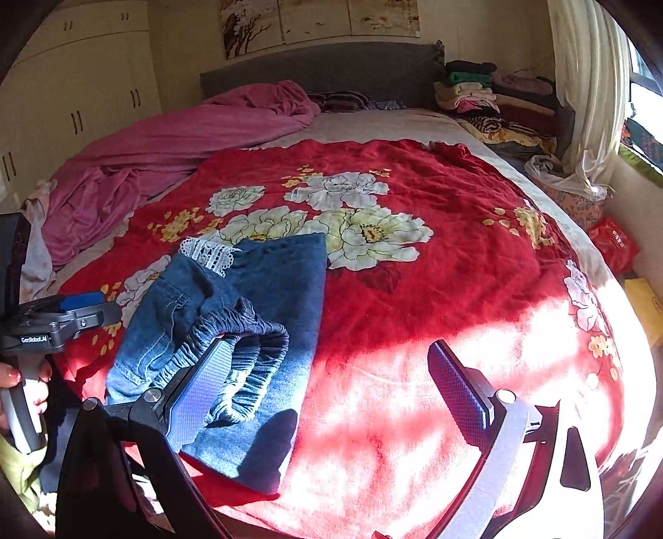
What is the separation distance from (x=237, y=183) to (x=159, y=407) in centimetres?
54.5

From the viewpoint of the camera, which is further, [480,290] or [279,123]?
[279,123]

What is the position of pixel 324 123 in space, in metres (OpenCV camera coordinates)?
(-0.023, -0.759, 1.137)

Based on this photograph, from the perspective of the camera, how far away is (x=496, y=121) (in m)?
1.12

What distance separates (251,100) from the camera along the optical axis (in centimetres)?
96.8

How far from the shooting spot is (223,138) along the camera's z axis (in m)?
0.74

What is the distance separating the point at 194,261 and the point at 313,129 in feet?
3.35

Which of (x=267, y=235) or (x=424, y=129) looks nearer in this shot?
(x=267, y=235)

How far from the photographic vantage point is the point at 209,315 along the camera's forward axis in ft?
0.52

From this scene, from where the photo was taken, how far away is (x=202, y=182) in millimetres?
573

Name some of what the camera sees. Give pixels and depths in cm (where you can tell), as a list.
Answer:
- pink sheet (166, 145): 61.1 cm
- stretchy waistband (245, 348): 19.0 cm
- wardrobe (75, 104)

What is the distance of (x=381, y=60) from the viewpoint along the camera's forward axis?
1.46 metres

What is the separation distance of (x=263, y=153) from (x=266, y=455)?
72.3 centimetres

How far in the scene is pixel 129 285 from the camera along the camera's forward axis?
284mm

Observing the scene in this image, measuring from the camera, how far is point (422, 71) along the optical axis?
143.9cm

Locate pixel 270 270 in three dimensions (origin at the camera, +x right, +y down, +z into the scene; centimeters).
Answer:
(-5.5, -0.2, 23.5)

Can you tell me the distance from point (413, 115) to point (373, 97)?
635 millimetres

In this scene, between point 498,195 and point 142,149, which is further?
point 142,149
